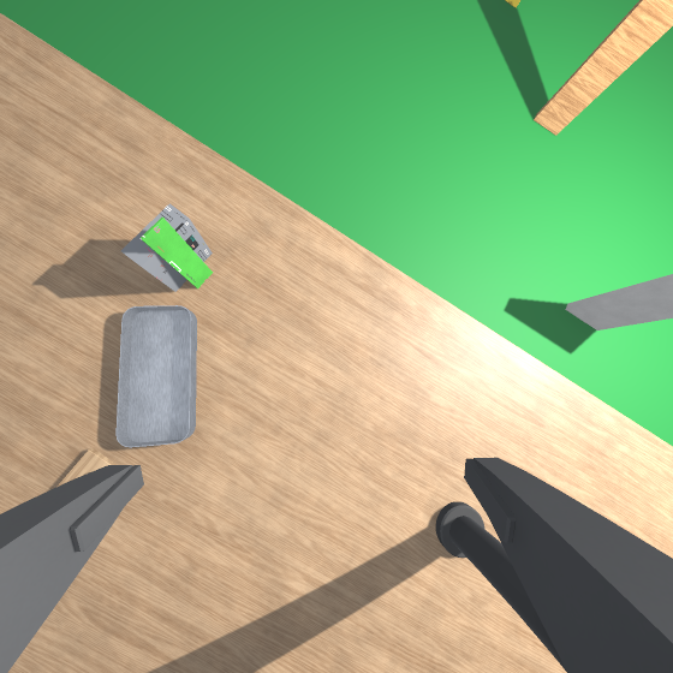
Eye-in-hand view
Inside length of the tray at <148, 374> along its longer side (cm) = 23 cm
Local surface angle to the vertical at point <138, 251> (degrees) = 90 degrees
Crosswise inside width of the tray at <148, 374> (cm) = 11 cm
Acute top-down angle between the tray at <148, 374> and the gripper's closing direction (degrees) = 88 degrees
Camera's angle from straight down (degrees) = 12 degrees
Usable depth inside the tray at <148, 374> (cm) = 3 cm
